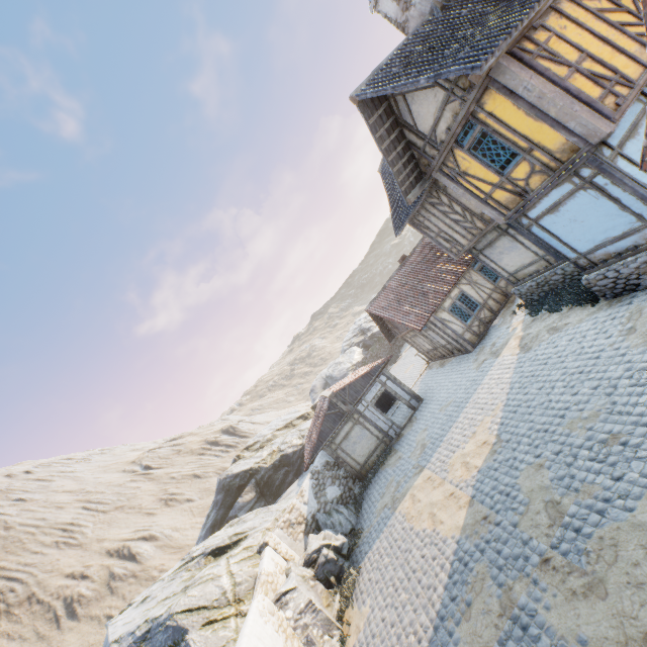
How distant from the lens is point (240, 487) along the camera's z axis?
28234 millimetres

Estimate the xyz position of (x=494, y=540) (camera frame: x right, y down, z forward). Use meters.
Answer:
(4.08, 5.16, 7.70)

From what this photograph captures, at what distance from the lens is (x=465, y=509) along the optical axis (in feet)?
30.7

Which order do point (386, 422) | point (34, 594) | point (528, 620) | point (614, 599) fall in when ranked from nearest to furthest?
point (614, 599), point (528, 620), point (386, 422), point (34, 594)

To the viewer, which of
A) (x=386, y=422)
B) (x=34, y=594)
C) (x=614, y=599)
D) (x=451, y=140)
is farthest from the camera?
(x=34, y=594)

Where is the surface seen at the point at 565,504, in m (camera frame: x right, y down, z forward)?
(5.06, 3.79, 6.76)

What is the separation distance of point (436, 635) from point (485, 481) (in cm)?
389

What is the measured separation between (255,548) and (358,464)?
21.8 ft

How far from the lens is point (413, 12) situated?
1064cm

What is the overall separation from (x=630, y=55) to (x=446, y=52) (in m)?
4.19

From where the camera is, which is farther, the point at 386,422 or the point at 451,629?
the point at 386,422

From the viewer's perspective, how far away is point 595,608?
5.11 meters

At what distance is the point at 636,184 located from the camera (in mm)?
7613

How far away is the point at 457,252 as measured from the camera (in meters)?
15.2

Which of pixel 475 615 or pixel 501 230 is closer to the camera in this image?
pixel 475 615

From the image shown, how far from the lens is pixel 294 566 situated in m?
12.7

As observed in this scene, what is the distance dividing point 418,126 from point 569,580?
11700 mm

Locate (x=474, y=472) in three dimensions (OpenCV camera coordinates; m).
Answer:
(4.74, 4.68, 10.16)

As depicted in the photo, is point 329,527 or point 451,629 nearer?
point 451,629

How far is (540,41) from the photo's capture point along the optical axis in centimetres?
761

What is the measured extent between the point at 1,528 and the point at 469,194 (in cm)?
7201

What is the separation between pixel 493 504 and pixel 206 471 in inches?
2026

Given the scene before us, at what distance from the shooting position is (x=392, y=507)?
13242 mm
